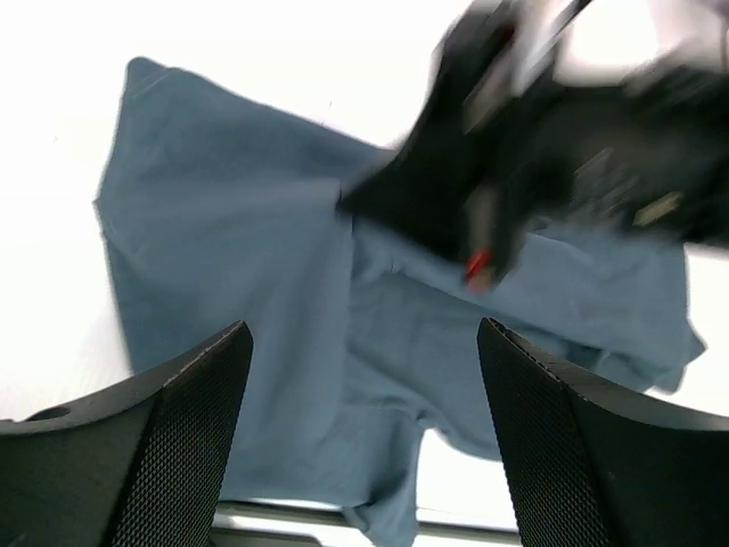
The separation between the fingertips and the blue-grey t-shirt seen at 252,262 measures 22.3 cm.
